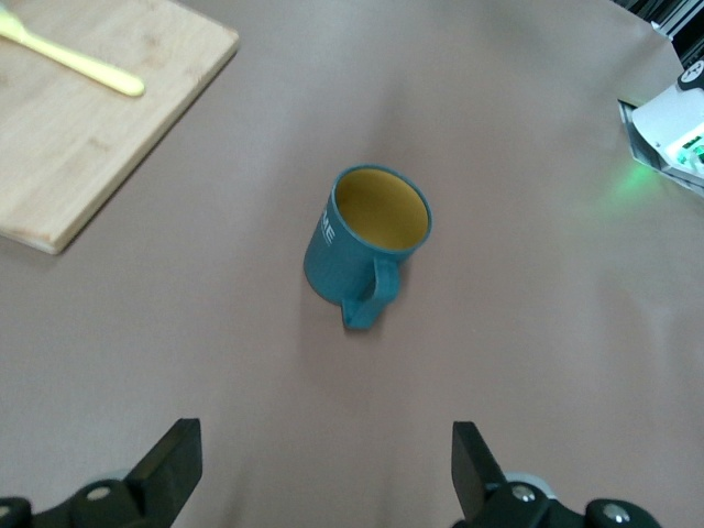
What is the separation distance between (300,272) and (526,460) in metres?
0.252

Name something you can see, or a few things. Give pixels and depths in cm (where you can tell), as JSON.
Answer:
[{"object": "cup", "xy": [369, 237]}, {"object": "board", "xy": [88, 132], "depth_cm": 35.3}]

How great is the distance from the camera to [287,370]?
0.328 metres

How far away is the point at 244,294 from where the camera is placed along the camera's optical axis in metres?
0.347

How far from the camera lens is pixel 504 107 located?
2.182 ft

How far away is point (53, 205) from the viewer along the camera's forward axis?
0.312 m

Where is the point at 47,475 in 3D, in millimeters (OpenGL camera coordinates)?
(-178, -120, -245)

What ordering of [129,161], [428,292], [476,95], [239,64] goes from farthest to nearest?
[476,95] → [239,64] → [428,292] → [129,161]

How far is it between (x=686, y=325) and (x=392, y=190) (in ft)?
1.505

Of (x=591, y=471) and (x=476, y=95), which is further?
(x=476, y=95)

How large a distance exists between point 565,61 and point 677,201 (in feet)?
1.188

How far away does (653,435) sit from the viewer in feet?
1.395

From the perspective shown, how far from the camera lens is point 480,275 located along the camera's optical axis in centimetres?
45.4

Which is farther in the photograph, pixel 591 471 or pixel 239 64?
pixel 239 64

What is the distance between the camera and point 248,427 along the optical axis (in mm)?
297

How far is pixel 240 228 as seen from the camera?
0.378 m

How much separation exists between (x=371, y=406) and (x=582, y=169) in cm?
52.9

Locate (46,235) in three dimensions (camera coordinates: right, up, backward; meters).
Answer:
(-0.220, 0.023, -0.300)
